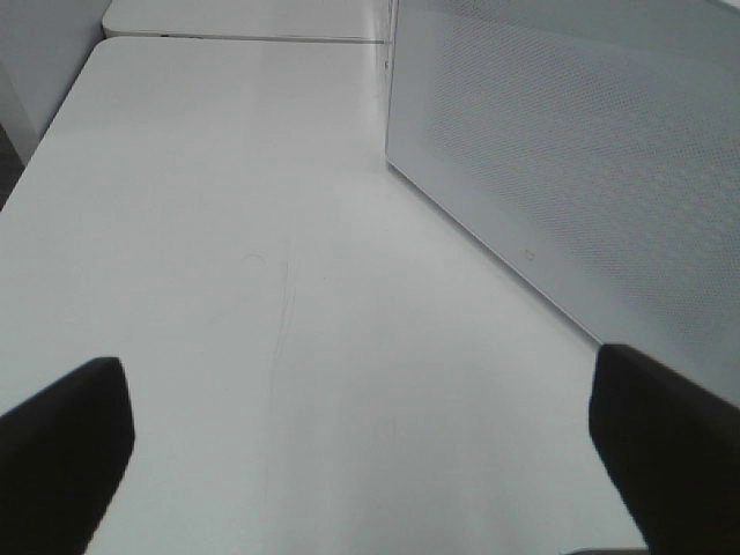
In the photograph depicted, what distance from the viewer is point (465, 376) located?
0.405m

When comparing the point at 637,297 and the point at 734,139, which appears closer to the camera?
the point at 734,139

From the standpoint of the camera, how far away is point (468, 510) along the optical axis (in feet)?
1.134

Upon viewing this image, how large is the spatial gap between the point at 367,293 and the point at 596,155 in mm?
196

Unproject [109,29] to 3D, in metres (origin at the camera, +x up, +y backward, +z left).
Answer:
(0.275, -0.711, 0.319)

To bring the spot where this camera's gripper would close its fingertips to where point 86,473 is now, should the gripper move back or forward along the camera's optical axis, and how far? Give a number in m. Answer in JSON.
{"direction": "back", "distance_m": 0.018}

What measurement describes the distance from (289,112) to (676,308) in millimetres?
418

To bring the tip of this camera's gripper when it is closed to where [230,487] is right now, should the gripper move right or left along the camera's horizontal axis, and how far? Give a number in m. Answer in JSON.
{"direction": "left", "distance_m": 0.084}

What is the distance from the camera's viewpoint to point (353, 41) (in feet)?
2.320

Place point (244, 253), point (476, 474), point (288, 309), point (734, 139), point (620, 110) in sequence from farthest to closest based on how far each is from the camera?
point (244, 253) → point (288, 309) → point (476, 474) → point (620, 110) → point (734, 139)

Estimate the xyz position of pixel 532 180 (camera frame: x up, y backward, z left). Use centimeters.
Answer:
(5.0, -39.8, -11.5)

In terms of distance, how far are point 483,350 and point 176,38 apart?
54.1cm

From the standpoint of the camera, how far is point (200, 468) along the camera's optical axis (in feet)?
1.177

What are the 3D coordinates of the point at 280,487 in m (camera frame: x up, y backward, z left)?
(-0.144, -0.352, 0.054)

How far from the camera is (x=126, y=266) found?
1.527 feet

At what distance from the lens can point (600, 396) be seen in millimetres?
119

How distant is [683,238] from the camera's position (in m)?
0.320

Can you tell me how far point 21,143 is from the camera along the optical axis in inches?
22.43

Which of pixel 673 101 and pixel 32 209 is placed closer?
pixel 673 101

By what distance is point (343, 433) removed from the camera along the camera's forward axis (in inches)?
14.80

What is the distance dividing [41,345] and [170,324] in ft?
0.294

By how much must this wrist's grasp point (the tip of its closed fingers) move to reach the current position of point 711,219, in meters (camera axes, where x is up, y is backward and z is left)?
(0.049, -0.180, -0.180)

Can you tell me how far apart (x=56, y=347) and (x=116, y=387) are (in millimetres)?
349

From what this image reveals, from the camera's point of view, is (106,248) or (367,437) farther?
(106,248)

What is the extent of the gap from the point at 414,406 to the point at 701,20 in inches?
10.78

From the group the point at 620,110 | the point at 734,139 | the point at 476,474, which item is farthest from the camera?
the point at 476,474

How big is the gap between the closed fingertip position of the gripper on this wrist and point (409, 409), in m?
0.279
